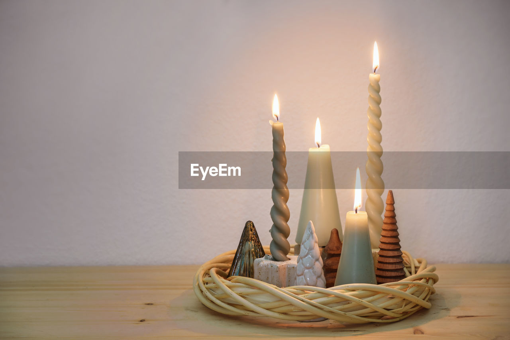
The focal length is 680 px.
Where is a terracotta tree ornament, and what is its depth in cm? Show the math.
Pixel: (389, 248)
Edges: (389, 190), (389, 282)
Span in the image = 282 - 190 = 92 px
Physical span ≈ 12.6 cm
Depth = focal length × physical span / span in the image = 680 × 12.6 / 92 = 93.1 cm
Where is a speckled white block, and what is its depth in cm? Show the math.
Pixel: (276, 271)
Edges: (253, 268), (295, 274)
Span in the image = √((295 - 253)² + (274 - 268)²) = 42 px
Physical span ≈ 5.6 cm
Depth = focal length × physical span / span in the image = 680 × 5.6 / 42 = 90.7 cm
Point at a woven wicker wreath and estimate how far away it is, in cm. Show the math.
Pixel: (315, 297)
Edges: (193, 289), (430, 295)
Span in the image = √((430 - 193)² + (295 - 289)²) = 237 px
Physical span ≈ 29.4 cm
Depth = focal length × physical span / span in the image = 680 × 29.4 / 237 = 84.4 cm
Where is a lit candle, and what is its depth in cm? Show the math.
Pixel: (374, 156)
Edges: (374, 43), (374, 247)
Span in the image = 247 - 43 = 204 px
Physical span ≈ 29.8 cm
Depth = focal length × physical span / span in the image = 680 × 29.8 / 204 = 99.3 cm
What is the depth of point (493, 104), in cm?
119.3
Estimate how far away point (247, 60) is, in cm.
119.5
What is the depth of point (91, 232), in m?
1.22
